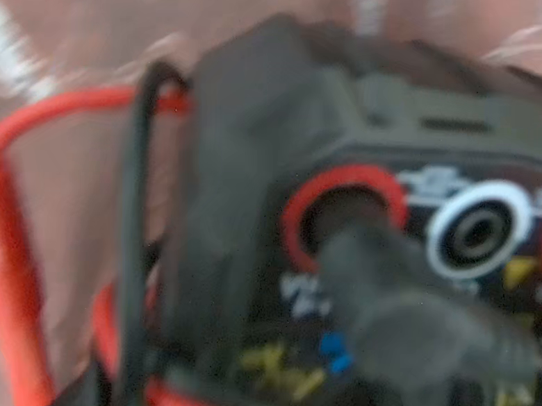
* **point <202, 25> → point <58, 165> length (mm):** 47
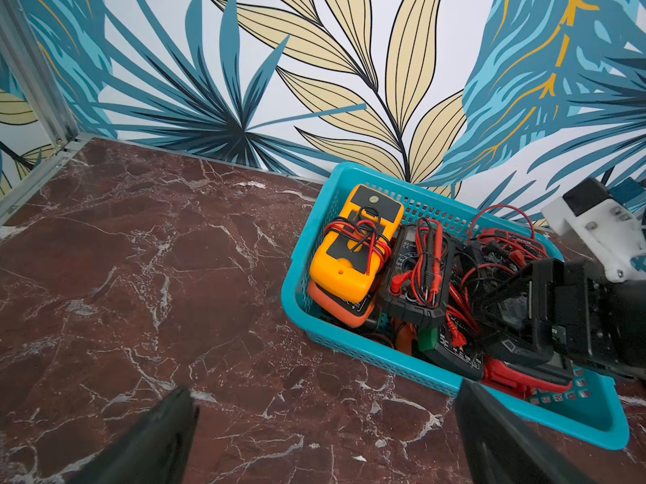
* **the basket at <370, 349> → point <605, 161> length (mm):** 635
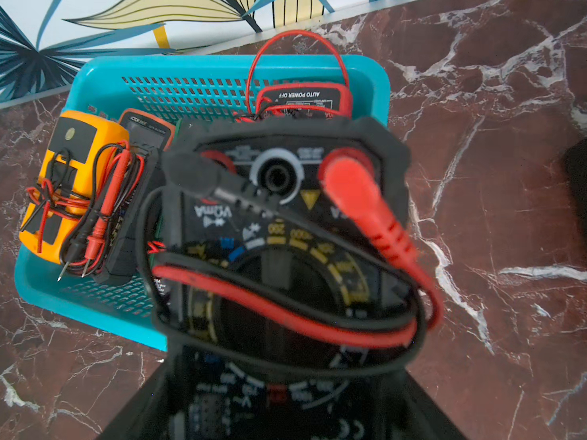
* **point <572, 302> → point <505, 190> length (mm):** 111
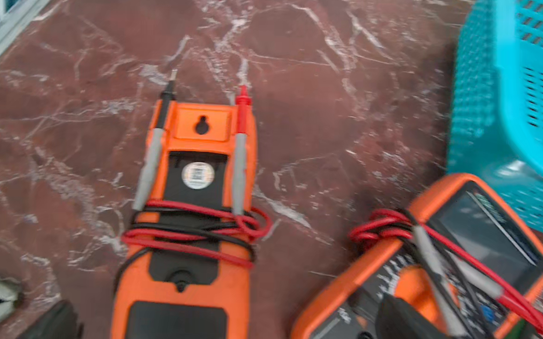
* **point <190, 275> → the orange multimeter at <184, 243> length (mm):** 18
